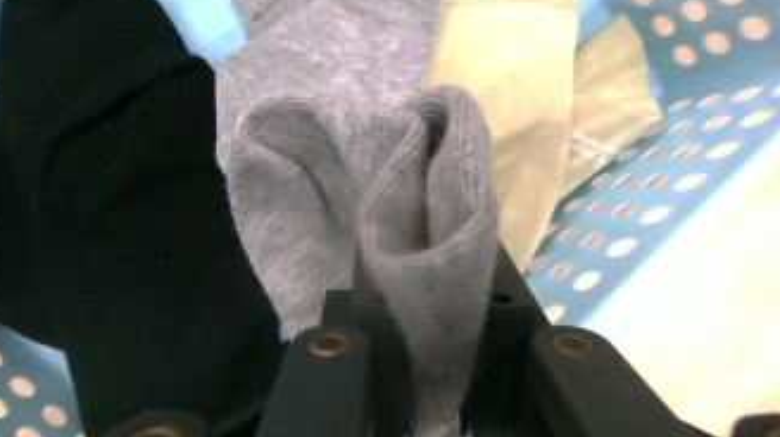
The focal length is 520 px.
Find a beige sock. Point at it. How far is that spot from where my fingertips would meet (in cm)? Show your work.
Where the fingertips would meet: pixel (417, 264), depth: about 11.4 cm
Beige sock: pixel (617, 110), depth: about 18.9 cm
Forward = object depth - fingertip depth = 18.9 - 11.4 = 7.5 cm
Right of the fingertips: about 8.0 cm
Down from the fingertips: about -5.2 cm
Straight-line distance = sqrt(forward^2 + right^2 + down^2) = sqrt(7.5^2 + 8.0^2 + (-5.2)^2) = 12.1 cm
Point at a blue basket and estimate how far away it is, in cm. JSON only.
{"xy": [752, 15], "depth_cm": 17.1}
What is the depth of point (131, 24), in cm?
18.0
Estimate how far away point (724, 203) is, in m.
0.14
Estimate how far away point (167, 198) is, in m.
0.19
